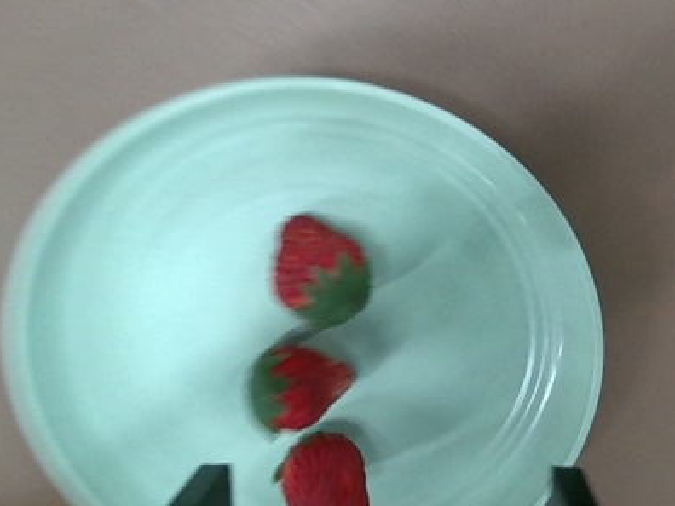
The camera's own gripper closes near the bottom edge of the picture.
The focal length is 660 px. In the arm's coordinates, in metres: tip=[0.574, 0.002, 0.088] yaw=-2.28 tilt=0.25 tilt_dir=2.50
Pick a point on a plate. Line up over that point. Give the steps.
Plate: at (121, 253)
Spot straight below the gripper: (400, 335)
Gap right in the image ~ -0.094 m
Gap up in the image ~ 0.036 m
Image right, in the arm's axes = (cos(yaw), sin(yaw)) = (cos(-2.28), sin(-2.28)) = (-0.651, -0.759)
Image up, in the arm's axes = (-sin(yaw), cos(yaw)) = (0.759, -0.651)
Move = gap right * image right + gap up * image up = -0.094 * (-0.651, -0.759) + 0.036 * (0.759, -0.651) = (0.089, 0.048) m
New position = tip + move = (0.574, 0.002) + (0.089, 0.048) = (0.663, 0.050) m
Distance to move = sqrt(0.089**2 + 0.048**2) = 0.101 m
Lined up already (within 0.02 m)? 0.101 >= 0.02, so no
